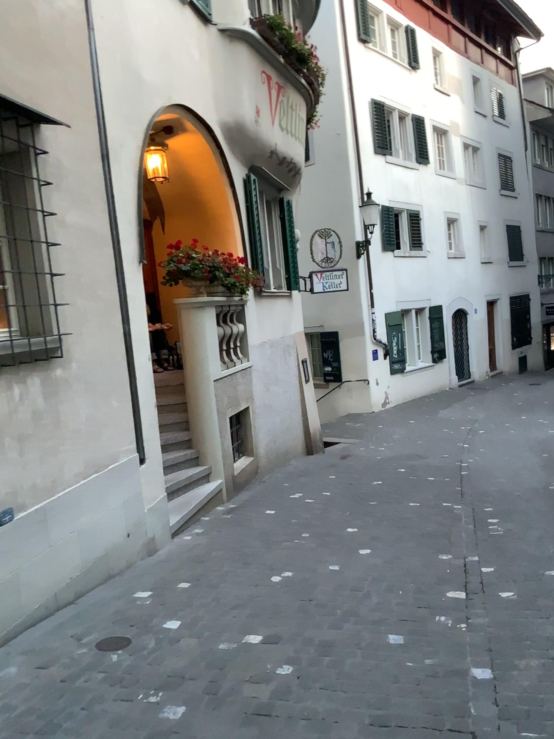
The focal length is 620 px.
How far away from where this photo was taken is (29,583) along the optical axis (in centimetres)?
345

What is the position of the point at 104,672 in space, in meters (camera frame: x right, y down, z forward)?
(-0.81, 1.47, 2.91)

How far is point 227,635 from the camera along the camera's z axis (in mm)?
3270

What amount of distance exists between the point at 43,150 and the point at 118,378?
1.70 m

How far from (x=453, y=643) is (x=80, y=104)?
13.5 ft

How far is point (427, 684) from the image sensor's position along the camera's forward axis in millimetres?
2727

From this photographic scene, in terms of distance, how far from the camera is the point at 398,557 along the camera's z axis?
4.56m

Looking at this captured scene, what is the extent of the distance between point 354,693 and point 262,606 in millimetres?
1073

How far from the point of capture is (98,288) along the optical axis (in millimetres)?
4477

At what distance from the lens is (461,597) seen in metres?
3.73

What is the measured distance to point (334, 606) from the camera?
3.63 metres

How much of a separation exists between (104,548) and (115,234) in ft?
7.72

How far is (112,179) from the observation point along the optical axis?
4.74m

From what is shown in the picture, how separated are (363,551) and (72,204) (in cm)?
329

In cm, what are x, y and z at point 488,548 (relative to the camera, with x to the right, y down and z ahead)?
(161, 142, 466)

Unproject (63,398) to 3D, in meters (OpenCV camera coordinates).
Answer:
(-1.35, 0.24, 3.91)

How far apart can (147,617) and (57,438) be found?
1207mm

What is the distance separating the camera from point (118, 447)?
15.1 ft
